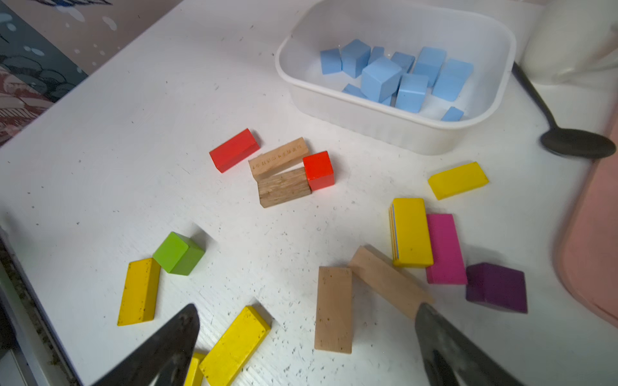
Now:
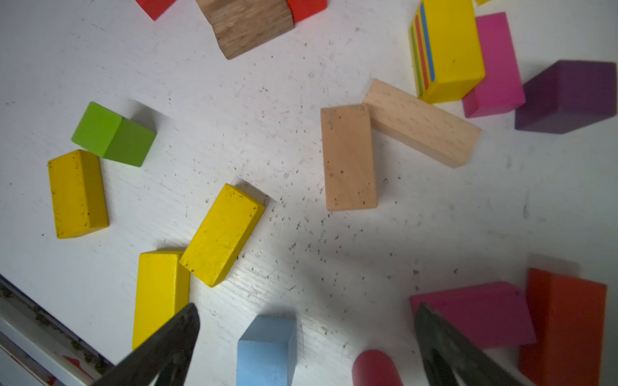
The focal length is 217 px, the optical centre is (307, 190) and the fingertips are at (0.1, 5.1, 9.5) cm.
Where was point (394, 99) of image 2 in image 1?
[372, 264]
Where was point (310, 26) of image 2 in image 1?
[322, 194]
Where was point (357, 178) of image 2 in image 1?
[338, 327]
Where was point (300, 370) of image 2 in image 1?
out of view
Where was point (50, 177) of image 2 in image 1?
[127, 275]
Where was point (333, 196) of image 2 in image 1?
[320, 337]
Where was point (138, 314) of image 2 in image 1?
out of view
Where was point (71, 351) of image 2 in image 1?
out of view
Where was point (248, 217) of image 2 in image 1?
[257, 338]
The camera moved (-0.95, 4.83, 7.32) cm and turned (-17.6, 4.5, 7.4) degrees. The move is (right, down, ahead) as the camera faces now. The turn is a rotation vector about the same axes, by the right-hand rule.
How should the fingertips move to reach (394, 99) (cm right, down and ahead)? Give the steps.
Same point in image 1: (372, 264)
Lens distortion: small, but non-square pixels can throw off triangulation
Estimated depth ≈ 14.5 cm
Right of the camera ≈ 5.8 cm
Down from the camera ≈ -5.7 cm
Offset = (right, down, depth) − fingertips = (5.8, -5.7, 14.5) − (0.1, 5.1, 9.5) = (5.7, -10.8, 5.0) cm
Between the fingers? no
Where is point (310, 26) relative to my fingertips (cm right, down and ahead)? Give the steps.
Same point in image 1: (322, 194)
Lens distortion: small, but non-square pixels can throw off triangulation
Estimated depth ≈ 17.3 cm
Right of the camera ≈ 0.3 cm
Down from the camera ≈ -12.2 cm
Offset = (right, down, depth) − fingertips = (0.3, -12.2, 17.3) − (0.1, 5.1, 9.5) = (0.2, -17.3, 7.8) cm
Between the fingers? no
